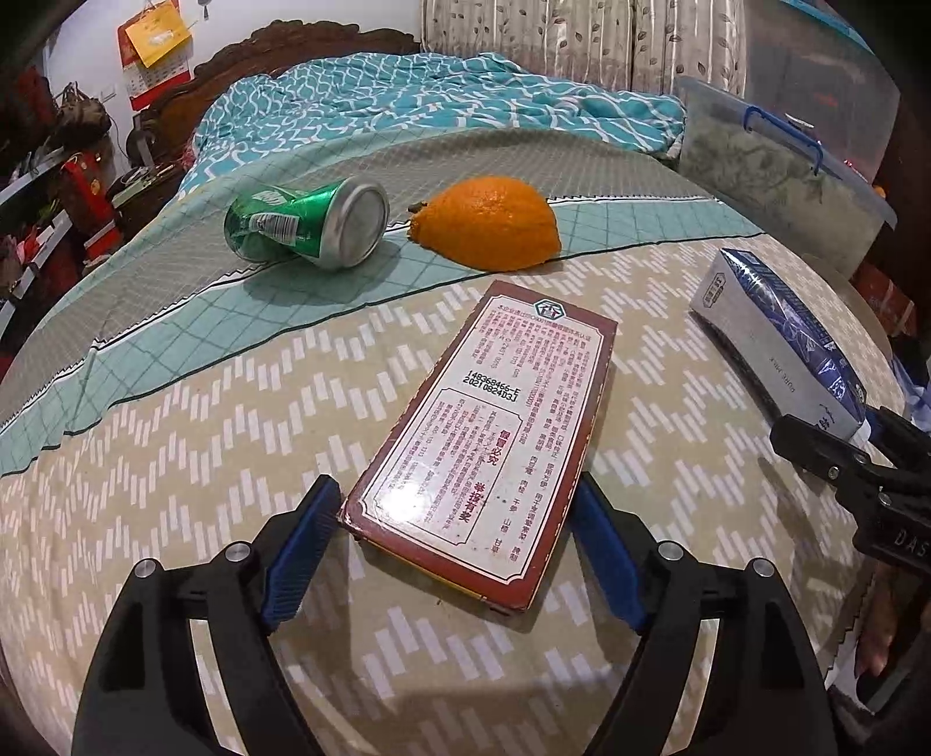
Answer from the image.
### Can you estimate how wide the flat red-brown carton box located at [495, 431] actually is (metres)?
Around 0.058 m.

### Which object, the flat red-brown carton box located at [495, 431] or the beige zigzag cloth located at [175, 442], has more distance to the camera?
The beige zigzag cloth.

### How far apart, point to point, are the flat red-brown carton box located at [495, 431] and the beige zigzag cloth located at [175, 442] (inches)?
Around 5.8 in.

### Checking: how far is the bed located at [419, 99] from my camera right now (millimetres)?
Around 733 mm.

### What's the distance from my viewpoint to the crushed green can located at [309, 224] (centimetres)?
Around 15.6 cm.

